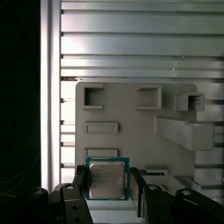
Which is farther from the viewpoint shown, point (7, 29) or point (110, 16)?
point (7, 29)

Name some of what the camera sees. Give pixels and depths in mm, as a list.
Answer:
- grey fixture plate [137, 131]: 334 mm
- cpu [108, 179]: 148 mm

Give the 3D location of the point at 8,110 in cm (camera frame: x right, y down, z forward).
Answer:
(-64.9, -1.0, 111.0)

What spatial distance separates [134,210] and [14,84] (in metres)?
1.064

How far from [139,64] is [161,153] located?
0.548ft

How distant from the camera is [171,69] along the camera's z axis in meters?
0.344

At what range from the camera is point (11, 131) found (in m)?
1.116

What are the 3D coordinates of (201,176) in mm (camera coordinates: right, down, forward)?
(166, 121, 352)

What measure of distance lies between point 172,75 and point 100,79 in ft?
0.430

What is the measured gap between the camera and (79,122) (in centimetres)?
32.7

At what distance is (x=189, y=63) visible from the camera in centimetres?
34.6

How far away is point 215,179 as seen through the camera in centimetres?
35.3

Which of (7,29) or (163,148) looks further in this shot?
(7,29)

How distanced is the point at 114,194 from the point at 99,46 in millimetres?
264

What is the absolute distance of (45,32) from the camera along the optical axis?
32.5cm

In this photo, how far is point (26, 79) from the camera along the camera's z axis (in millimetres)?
1115

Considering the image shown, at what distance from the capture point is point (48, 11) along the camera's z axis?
32.5cm

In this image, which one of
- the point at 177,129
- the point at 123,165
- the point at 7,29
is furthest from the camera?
the point at 7,29
